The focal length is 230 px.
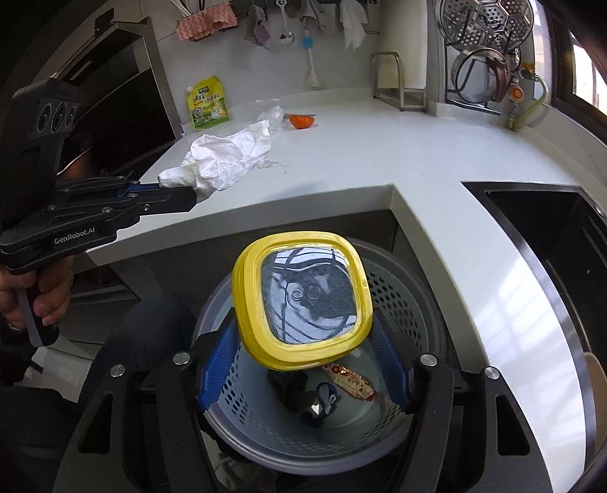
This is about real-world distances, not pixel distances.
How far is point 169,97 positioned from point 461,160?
2.717 feet

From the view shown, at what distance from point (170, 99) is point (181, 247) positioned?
633mm

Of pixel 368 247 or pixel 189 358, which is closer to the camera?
pixel 189 358

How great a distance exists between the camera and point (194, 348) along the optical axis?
8.0 centimetres

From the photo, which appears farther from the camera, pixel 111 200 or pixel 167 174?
pixel 167 174

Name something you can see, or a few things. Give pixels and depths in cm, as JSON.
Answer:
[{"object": "snack wrapper", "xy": [351, 381], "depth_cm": 37.5}]

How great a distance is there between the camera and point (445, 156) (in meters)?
0.280

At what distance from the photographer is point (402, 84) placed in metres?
0.416

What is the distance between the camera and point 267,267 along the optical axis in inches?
4.13

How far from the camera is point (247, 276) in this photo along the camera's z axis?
99 mm

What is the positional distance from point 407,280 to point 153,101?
0.824 meters

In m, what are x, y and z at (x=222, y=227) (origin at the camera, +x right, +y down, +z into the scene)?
(-0.100, -0.039, 0.270)

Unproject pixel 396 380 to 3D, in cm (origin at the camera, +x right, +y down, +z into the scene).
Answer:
(3.4, 4.4, 7.2)

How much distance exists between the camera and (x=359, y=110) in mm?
494

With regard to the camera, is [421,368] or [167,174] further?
[167,174]

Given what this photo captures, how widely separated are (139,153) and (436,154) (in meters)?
0.873

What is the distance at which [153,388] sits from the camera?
0.198 feet

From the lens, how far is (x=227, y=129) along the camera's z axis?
541mm
